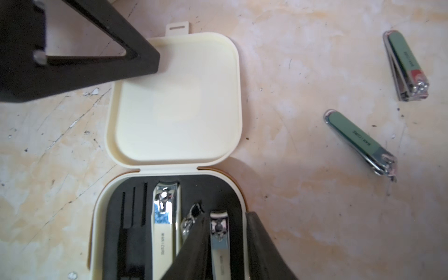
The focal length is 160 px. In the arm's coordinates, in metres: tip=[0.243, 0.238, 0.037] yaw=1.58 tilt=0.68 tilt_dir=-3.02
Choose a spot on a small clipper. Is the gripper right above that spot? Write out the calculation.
Small clipper: at (219, 232)
Spot straight below the gripper: (226, 222)
Offset right in the image ≈ -0.005 m
Offset up in the image ≈ -0.006 m
Image right, in the arm's axes = (cos(yaw), sin(yaw)) = (cos(1.58), sin(1.58)) = (-0.009, 1.000)
Image up, in the arm's axes = (-sin(yaw), cos(yaw)) = (-1.000, -0.009)
Move = offset right × image right + offset up × image up = -0.005 × (-0.009, 1.000) + (-0.006) × (-1.000, -0.009) = (0.006, -0.005) m
New position = tip + move = (0.243, 0.238) + (0.006, -0.005) = (0.249, 0.233) m
Distance to move = √(0.006² + (-0.005)²) = 0.008 m
Lined up (within 0.02 m)? 0.008 < 0.02, so yes
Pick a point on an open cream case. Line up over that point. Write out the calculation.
Open cream case: at (177, 96)
Spot straight below the gripper: (226, 222)
Offset right in the image ≈ -0.044 m
Offset up in the image ≈ 0.091 m
Image right, in the arm's axes = (cos(yaw), sin(yaw)) = (cos(1.58), sin(1.58)) = (-0.009, 1.000)
Image up, in the arm's axes = (-sin(yaw), cos(yaw)) = (-1.000, -0.009)
Move = offset right × image right + offset up × image up = -0.044 × (-0.009, 1.000) + 0.091 × (-1.000, -0.009) = (-0.091, -0.045) m
New position = tip + move = (0.243, 0.238) + (-0.091, -0.045) = (0.152, 0.193) m
Distance to move = √((-0.091)² + (-0.045)²) = 0.102 m
Lined up to begin with (within 0.02 m)? 0.102 ≥ 0.02, so no
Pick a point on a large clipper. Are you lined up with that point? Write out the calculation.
Large clipper: at (165, 217)
Spot straight below the gripper: (226, 222)
Offset right in the image ≈ -0.042 m
Offset up in the image ≈ 0.002 m
Image right, in the arm's axes = (cos(yaw), sin(yaw)) = (cos(1.58), sin(1.58)) = (-0.009, 1.000)
Image up, in the arm's axes = (-sin(yaw), cos(yaw)) = (-1.000, -0.009)
Move = offset right × image right + offset up × image up = -0.042 × (-0.009, 1.000) + 0.002 × (-1.000, -0.009) = (-0.002, -0.042) m
New position = tip + move = (0.243, 0.238) + (-0.002, -0.042) = (0.241, 0.196) m
Distance to move = √((-0.002)² + (-0.042)²) = 0.042 m
Lined up (within 0.02 m)? 0.042 ≥ 0.02, so no
